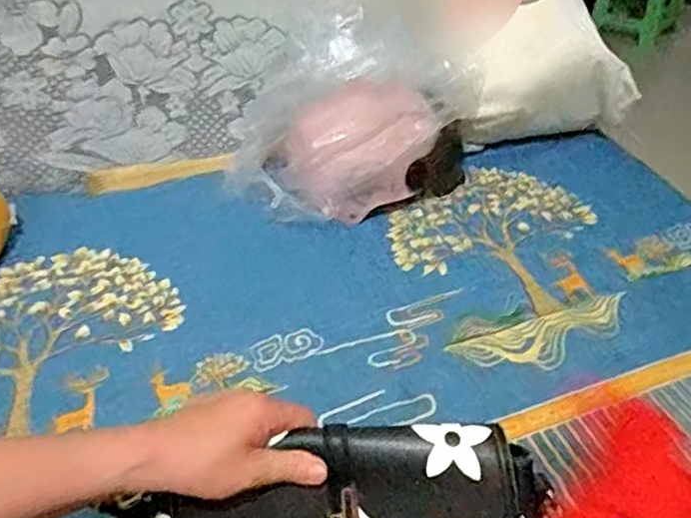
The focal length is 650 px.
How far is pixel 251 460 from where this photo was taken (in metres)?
0.436

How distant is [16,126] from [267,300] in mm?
466

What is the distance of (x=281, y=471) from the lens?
448 millimetres

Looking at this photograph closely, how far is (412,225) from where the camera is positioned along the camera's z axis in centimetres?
90.7

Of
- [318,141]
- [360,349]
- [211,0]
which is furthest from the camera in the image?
[211,0]

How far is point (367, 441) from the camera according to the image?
0.471 meters

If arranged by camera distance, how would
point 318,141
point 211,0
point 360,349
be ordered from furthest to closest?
point 211,0 > point 318,141 > point 360,349

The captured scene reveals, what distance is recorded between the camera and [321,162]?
85.9cm

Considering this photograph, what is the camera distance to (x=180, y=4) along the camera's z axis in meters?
0.943

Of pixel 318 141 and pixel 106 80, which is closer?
pixel 318 141

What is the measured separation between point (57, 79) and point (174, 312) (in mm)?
402

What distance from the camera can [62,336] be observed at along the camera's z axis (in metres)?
0.748

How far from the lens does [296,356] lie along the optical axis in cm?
72.6

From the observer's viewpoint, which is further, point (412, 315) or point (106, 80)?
point (106, 80)

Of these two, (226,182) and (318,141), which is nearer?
(318,141)

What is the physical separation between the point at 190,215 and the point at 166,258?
8.9cm

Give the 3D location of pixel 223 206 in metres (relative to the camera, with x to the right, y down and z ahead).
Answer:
(-0.174, -0.076, 0.938)

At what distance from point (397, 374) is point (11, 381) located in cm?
40.9

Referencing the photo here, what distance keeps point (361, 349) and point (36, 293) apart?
1.324 feet

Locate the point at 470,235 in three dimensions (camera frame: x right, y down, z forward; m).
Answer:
(0.174, -0.033, 0.894)

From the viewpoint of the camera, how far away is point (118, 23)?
0.930 metres

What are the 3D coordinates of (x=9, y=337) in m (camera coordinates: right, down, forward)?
(-0.375, 0.088, 0.742)

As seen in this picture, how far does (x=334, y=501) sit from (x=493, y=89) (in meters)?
0.726
